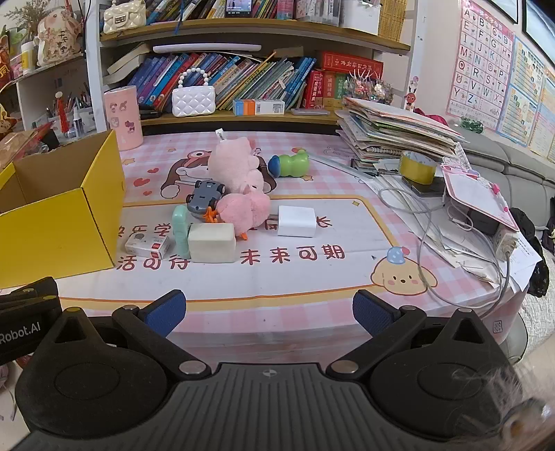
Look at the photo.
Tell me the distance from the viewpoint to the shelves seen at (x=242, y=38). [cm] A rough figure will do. Close to 62cm.
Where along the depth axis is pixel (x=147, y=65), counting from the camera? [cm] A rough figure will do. I'd say 60cm.
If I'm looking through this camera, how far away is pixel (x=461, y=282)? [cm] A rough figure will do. Approximately 29cm.
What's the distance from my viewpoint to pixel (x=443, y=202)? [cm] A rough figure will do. The camera is 42cm from pixel (x=443, y=202).
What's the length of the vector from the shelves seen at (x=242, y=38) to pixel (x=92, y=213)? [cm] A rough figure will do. It comes to 69cm.
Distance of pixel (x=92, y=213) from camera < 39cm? yep
